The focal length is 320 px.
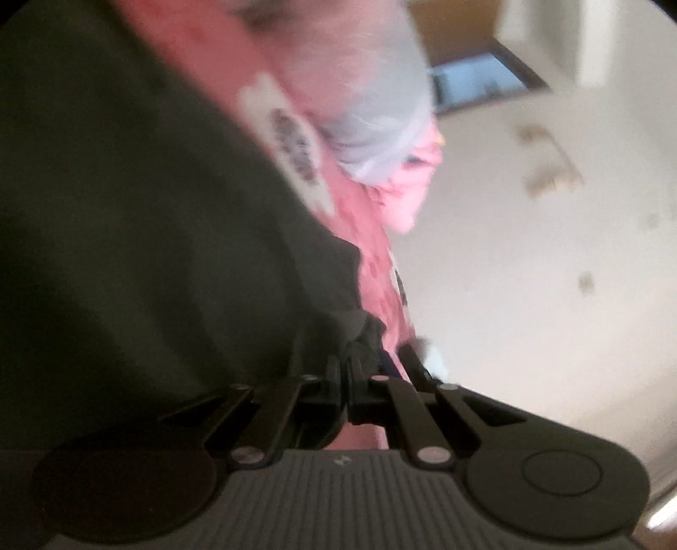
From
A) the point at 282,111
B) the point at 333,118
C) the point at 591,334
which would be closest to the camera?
the point at 282,111

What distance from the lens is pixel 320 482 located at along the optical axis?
0.174ft

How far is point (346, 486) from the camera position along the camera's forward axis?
52 mm

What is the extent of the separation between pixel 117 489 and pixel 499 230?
192.4cm

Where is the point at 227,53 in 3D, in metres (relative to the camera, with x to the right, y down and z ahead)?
(-0.137, -0.285, 0.283)

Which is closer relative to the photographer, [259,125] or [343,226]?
[259,125]

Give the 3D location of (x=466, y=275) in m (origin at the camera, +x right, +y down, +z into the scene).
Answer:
(0.700, -0.082, 1.648)

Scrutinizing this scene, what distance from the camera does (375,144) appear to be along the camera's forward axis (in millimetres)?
573

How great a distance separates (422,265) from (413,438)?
1766mm

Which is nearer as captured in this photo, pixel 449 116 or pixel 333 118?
pixel 333 118

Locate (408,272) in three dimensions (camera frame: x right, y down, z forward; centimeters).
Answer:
(38.9, -10.2, 178.3)

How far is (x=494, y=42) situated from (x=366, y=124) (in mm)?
2766

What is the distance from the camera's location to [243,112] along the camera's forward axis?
0.290 metres

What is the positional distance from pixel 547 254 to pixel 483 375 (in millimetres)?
777

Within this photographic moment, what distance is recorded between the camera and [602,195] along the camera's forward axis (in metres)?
1.410

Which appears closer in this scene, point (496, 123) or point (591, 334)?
point (591, 334)

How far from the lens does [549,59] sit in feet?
5.714

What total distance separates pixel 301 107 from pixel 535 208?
168.0 centimetres

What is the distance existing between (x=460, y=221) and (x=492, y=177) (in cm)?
40.8

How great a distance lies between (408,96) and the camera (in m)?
0.492

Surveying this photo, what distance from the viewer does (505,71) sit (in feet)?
6.349

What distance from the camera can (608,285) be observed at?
1284mm

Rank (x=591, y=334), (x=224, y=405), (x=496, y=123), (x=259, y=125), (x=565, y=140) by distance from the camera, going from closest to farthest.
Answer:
(x=224, y=405)
(x=259, y=125)
(x=591, y=334)
(x=565, y=140)
(x=496, y=123)
